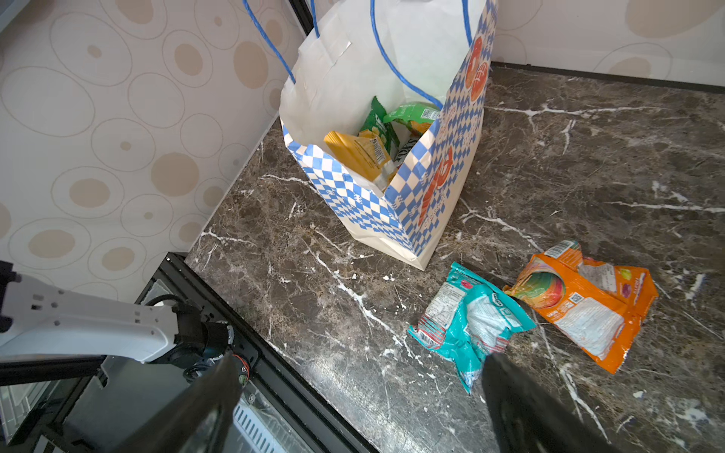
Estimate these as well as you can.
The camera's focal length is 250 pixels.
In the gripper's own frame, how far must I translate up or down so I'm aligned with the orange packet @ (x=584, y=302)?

down: 13.6 cm

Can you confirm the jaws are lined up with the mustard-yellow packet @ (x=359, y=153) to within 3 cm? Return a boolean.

true

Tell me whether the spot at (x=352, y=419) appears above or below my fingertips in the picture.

below

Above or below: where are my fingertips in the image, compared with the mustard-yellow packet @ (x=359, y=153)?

below

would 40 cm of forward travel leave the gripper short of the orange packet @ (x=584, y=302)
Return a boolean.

false

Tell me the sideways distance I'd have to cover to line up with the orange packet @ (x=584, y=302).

right: 27.9 cm

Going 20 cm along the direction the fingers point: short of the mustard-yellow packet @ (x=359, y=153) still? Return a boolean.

true

